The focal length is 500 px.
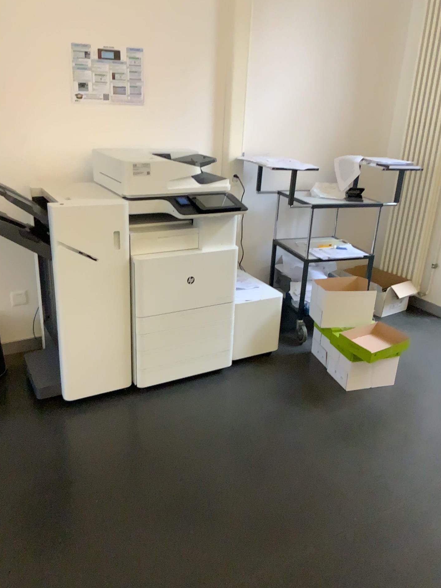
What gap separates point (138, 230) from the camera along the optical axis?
2445 millimetres

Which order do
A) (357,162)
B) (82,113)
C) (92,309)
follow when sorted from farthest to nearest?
1. (357,162)
2. (82,113)
3. (92,309)

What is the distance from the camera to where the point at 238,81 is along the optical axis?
10.1 ft

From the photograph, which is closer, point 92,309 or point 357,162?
point 92,309

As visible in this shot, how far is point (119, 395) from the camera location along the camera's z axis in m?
2.59

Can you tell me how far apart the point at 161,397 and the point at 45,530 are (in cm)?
93

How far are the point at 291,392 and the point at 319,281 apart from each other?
0.76 metres

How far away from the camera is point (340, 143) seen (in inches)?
147

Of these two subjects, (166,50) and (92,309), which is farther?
(166,50)

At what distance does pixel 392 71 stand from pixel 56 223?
2.88m

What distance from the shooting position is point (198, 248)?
2.52 metres

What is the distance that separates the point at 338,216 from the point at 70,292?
2.45 metres

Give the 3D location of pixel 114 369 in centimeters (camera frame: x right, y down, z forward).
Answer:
(-54, 39, 255)

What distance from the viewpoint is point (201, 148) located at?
314cm

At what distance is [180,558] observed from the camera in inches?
67.0

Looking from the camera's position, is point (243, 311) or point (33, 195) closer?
point (33, 195)

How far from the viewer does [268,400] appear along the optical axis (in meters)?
2.65

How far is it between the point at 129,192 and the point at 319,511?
1.60 meters

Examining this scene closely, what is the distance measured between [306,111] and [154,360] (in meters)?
2.07

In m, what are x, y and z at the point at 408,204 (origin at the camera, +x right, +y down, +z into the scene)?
(1.42, -0.68, 3.75)

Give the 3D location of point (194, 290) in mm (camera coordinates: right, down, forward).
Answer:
(-136, -18, 2566)

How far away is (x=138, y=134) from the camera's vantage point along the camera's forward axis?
292cm

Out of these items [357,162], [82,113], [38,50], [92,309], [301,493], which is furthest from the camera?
[357,162]
